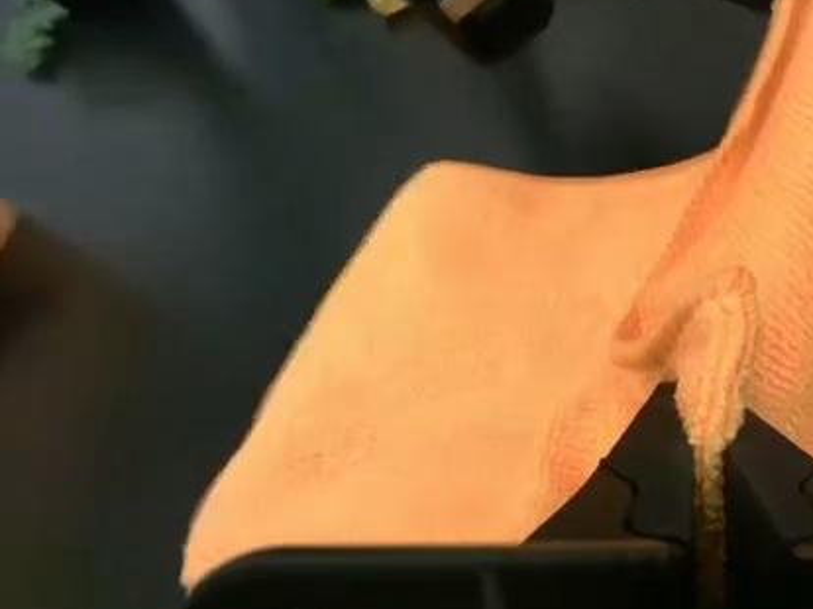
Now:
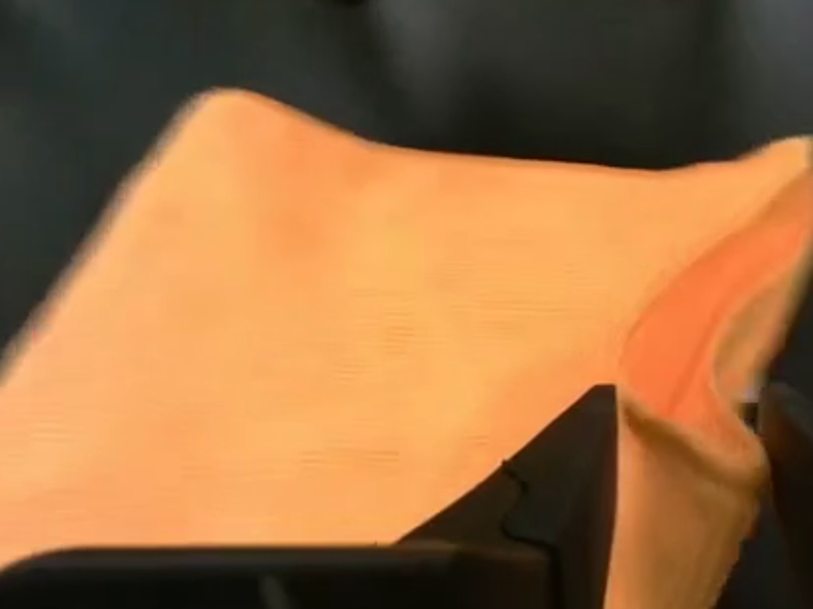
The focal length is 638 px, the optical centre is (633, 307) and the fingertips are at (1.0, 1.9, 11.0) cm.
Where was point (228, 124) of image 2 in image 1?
[430, 190]
